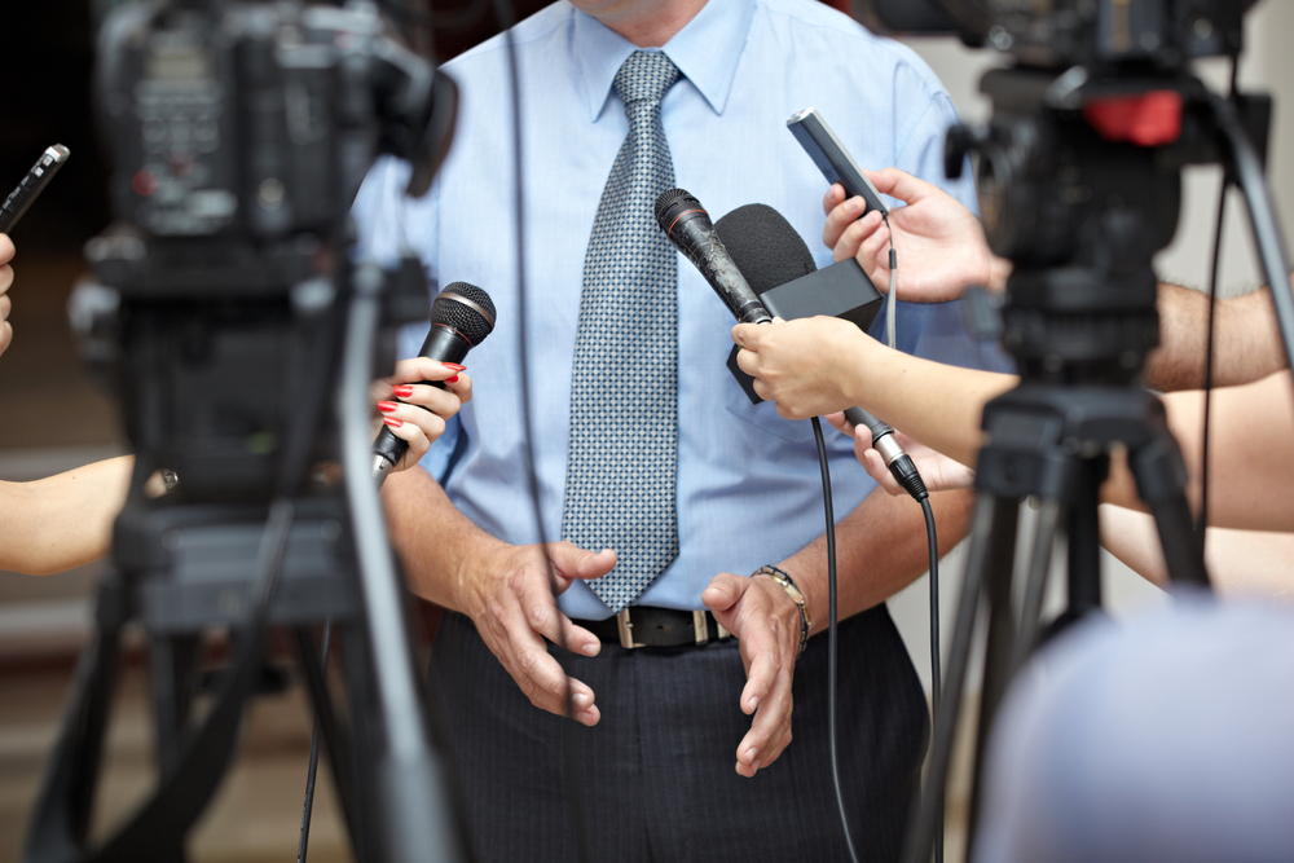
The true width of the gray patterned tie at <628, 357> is 0.08 metres.
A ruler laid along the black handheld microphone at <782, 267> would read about 0.26 metres.
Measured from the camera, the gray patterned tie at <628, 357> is 1.31 metres away.
